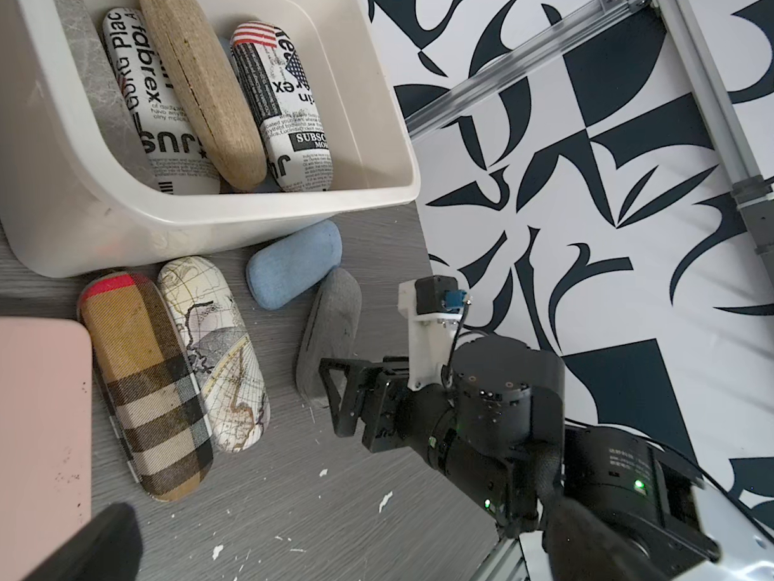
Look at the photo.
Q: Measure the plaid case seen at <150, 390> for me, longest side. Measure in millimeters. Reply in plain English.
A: around 156 millimetres
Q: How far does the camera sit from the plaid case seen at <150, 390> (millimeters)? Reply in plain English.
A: About 295 millimetres.
